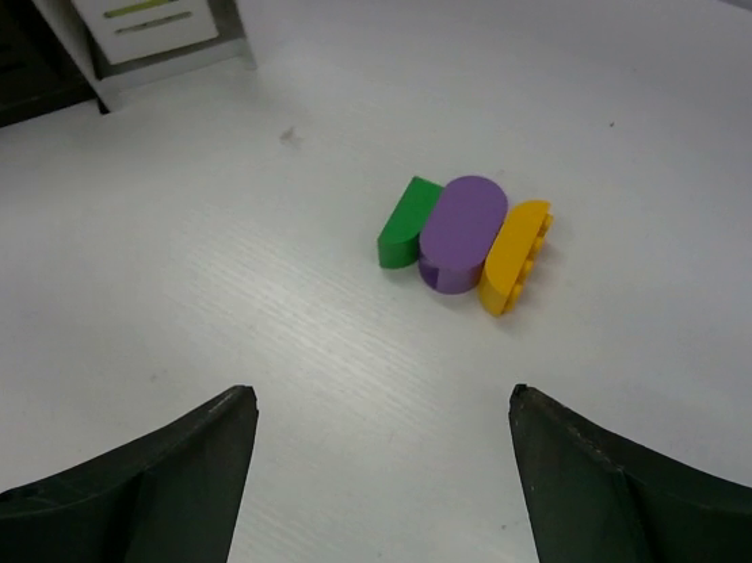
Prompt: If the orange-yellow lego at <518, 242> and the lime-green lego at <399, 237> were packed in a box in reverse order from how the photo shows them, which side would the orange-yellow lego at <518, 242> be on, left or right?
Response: Left.

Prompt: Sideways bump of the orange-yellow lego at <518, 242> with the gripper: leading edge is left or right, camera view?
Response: Right.

